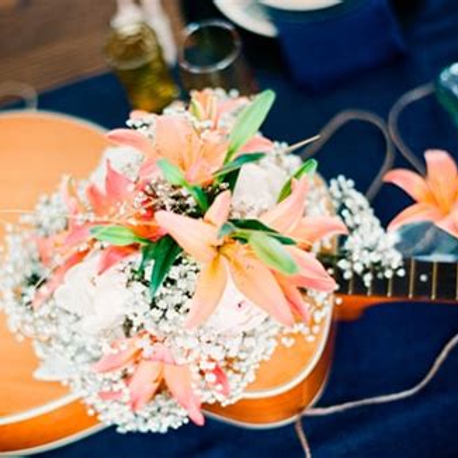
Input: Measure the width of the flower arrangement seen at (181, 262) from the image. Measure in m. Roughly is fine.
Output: roughly 0.33 meters
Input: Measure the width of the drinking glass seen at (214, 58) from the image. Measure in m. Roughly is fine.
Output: roughly 0.09 meters
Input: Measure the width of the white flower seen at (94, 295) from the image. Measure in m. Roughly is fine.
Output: roughly 0.07 meters
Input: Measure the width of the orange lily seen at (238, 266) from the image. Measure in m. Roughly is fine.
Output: roughly 0.17 meters
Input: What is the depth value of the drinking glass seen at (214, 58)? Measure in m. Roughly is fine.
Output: roughly 1.48 meters
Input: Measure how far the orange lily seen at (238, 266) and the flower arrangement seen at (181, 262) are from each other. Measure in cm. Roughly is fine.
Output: roughly 9 centimeters
